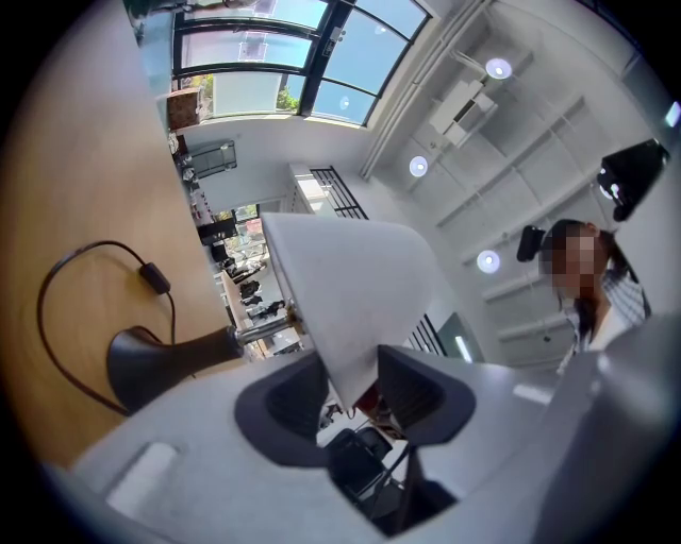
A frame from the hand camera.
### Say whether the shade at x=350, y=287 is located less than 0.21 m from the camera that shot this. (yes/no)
yes

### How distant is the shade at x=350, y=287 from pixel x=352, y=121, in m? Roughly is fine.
about 4.6 m

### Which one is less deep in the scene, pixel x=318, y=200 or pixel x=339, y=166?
pixel x=318, y=200

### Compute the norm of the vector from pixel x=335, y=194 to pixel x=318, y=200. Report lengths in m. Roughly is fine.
about 0.7 m

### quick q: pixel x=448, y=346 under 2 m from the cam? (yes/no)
no

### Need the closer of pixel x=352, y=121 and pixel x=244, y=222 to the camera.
pixel x=352, y=121

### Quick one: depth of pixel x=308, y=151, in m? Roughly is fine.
about 3.1 m

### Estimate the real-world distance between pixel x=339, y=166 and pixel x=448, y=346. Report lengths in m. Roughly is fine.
about 5.4 m

